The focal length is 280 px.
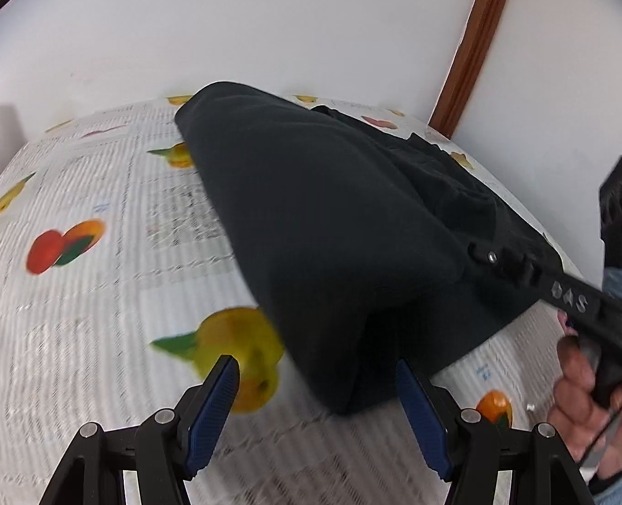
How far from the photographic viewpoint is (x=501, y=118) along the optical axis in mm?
543

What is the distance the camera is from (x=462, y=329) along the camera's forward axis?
0.603 feet

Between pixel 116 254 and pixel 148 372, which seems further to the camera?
pixel 116 254

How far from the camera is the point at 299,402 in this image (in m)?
0.133

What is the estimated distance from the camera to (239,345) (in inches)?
5.82

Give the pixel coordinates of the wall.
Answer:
(230,29)

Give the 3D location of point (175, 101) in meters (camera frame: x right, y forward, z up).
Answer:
(-0.234, 0.403, 0.269)

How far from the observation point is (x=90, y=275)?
0.157m

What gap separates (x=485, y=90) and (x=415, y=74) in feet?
0.650

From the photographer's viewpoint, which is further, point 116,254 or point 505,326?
point 505,326

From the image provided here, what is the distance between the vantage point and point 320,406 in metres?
0.133

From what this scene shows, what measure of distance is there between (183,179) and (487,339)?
307 mm

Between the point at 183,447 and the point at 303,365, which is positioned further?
the point at 303,365

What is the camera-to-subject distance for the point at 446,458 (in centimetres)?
5.4

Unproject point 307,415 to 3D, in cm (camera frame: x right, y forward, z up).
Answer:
(-0.2, 12.8, -8.3)

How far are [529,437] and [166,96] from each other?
0.607 meters

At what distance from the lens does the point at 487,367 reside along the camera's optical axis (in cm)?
16.9

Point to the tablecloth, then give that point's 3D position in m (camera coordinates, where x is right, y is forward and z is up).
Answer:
(93, 290), at (-0.148, 0.149, -0.020)

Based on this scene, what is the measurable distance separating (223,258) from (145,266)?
2.25 inches
